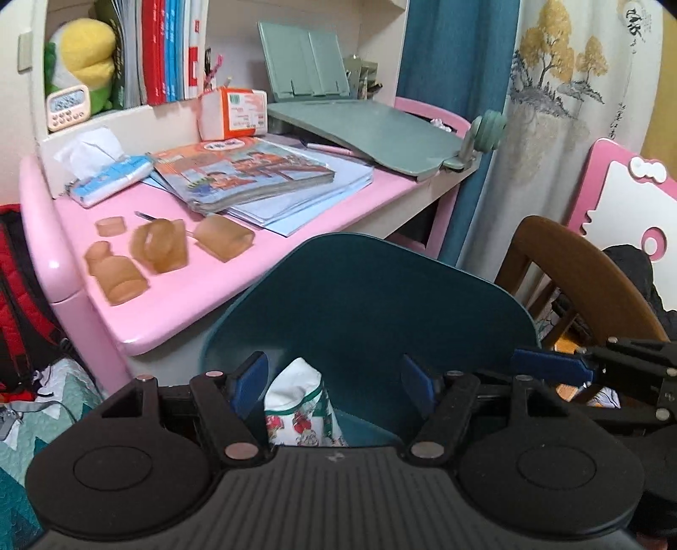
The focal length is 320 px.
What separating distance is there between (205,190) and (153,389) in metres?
0.270

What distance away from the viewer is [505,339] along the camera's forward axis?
10.53 inches

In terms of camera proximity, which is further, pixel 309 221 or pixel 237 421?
pixel 309 221

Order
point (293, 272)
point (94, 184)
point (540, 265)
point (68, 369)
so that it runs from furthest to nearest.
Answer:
point (68, 369), point (540, 265), point (94, 184), point (293, 272)

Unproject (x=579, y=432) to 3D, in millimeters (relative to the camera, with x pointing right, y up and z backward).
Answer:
(59, -37, -53)

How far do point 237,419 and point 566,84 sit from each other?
1177 mm

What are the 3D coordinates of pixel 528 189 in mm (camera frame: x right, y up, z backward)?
(687, 322, -945)

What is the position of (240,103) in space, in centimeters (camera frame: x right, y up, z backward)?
(-16.4, 31.0, -48.1)

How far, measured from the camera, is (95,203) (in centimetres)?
31.1

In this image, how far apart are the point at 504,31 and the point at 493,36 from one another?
5.0 centimetres

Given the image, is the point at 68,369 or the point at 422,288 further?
the point at 68,369

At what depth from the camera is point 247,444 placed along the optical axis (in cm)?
6.1

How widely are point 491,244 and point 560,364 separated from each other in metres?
1.085

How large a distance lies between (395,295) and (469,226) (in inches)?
39.32

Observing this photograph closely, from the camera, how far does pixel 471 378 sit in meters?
0.092

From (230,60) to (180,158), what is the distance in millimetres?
458

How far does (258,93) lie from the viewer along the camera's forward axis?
20.22 inches

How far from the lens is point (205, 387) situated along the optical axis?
8.7 centimetres

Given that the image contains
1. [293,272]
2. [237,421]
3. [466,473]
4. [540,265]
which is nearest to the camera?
[466,473]

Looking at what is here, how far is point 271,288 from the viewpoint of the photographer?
9.77 inches

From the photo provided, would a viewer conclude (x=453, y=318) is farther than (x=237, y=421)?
Yes

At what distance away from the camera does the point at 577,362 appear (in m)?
0.147

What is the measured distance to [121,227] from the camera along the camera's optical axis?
264 mm
